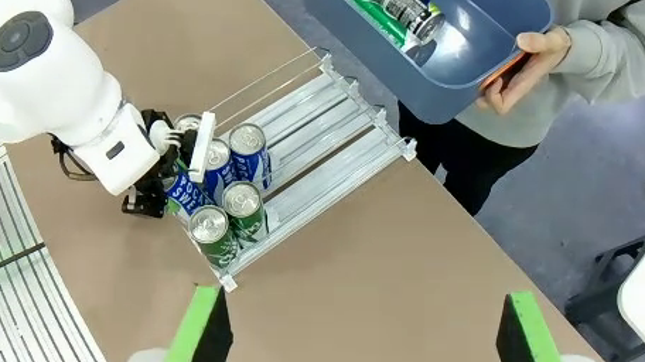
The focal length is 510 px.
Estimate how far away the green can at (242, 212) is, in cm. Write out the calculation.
Actual size ≈ 4.6 cm
Edge pixels: (230, 217), (263, 206)
Size in pixels = √((263 − 230)² + (217 − 206)²) = 35 px
Distance = focal length × actual size ÷ size in pixels = 510 × 4.6 ÷ 35 = 67.0 cm
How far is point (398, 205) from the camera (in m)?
0.809
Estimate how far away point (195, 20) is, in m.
0.968
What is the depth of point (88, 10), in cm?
210.9
